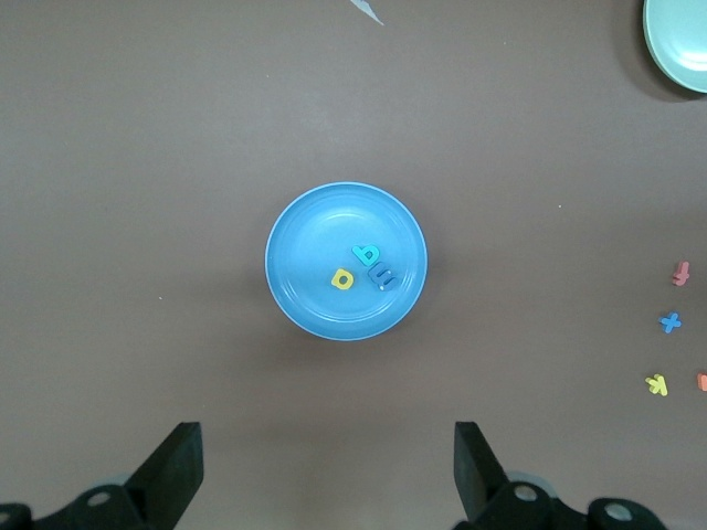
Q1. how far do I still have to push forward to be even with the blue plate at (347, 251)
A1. 384 millimeters

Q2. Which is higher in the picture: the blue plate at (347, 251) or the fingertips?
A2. the blue plate at (347, 251)

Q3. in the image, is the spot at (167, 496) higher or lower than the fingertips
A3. lower

